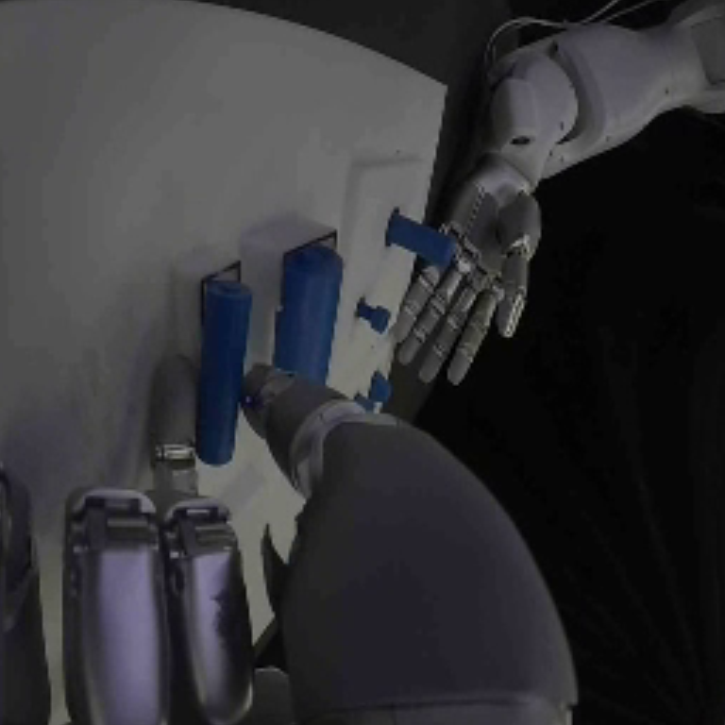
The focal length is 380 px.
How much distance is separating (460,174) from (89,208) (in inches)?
16.70

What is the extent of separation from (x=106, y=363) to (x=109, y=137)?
0.053 m

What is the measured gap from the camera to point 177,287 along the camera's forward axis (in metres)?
0.115

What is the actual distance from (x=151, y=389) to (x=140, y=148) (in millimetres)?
64

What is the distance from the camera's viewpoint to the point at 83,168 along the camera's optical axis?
0.243 feet

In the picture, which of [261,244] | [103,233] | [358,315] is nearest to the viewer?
[103,233]

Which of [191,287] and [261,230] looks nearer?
[191,287]

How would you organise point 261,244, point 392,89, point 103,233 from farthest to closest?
1. point 392,89
2. point 261,244
3. point 103,233

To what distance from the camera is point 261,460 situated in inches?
8.23

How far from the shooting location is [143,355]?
0.109 meters

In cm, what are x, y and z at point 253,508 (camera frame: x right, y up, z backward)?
(-5.8, -6.3, -19.4)

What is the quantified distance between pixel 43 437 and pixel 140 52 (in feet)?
0.296

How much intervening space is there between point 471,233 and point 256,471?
0.287 metres

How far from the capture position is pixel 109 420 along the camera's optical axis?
102 millimetres

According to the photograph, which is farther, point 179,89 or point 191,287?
point 191,287

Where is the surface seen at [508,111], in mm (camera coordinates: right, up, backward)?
(161, 210, -377)

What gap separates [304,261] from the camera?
141 mm

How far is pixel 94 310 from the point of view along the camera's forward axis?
0.288 ft

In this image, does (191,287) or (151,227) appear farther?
(191,287)

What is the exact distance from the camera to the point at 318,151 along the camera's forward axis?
169mm

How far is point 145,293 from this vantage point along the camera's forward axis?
104 mm

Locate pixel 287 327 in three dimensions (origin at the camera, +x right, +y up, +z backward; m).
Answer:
(-0.028, 0.011, -0.147)

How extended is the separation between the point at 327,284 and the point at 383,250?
13.4cm
